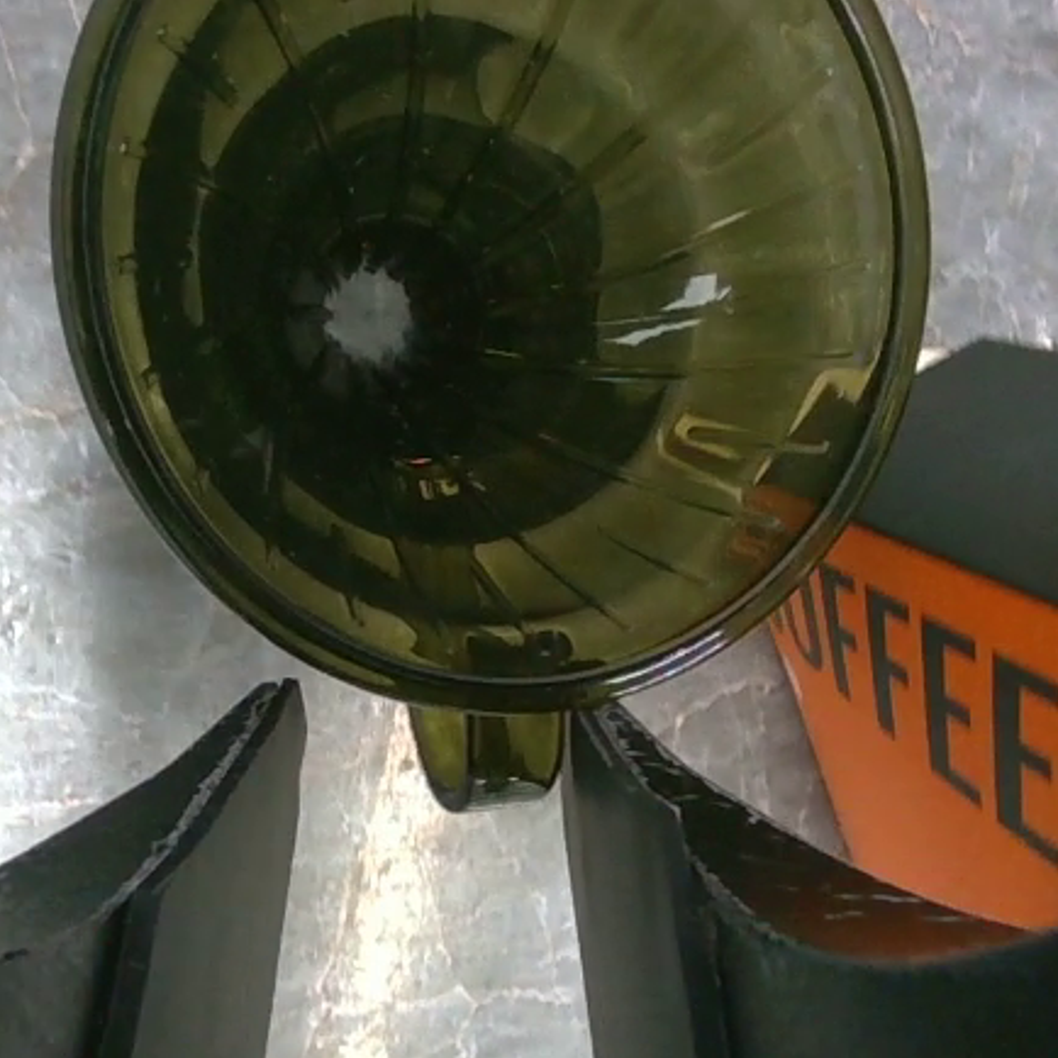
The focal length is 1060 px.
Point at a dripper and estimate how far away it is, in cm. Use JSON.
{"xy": [488, 332], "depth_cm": 19.3}
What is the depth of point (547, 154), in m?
0.16
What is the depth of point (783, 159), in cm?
13.4
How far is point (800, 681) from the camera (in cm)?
20.5
